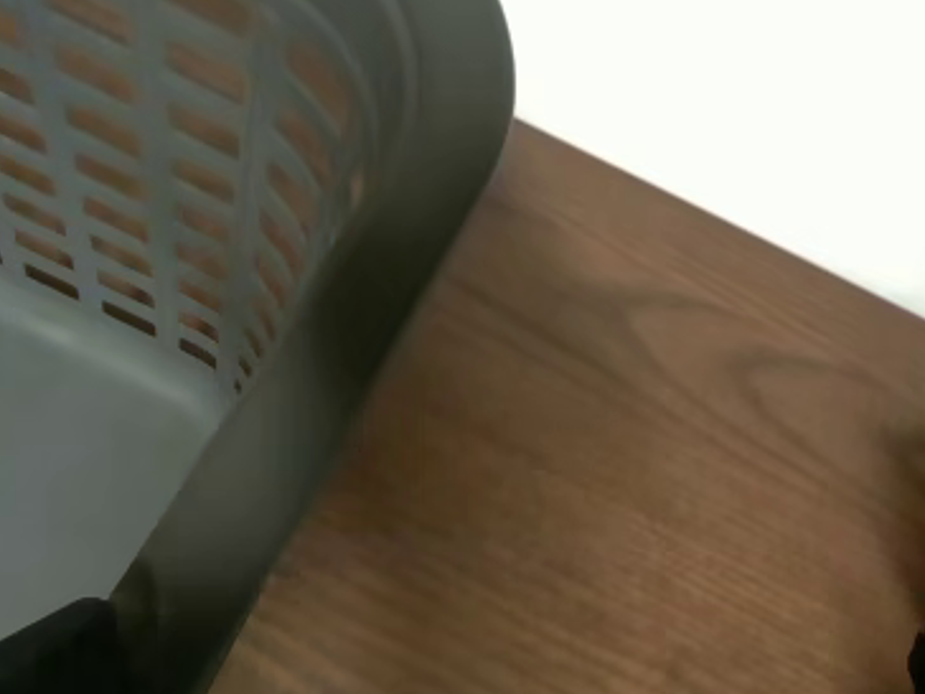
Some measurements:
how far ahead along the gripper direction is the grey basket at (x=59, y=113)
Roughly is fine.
8 inches.

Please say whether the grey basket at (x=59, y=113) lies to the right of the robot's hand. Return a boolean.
False

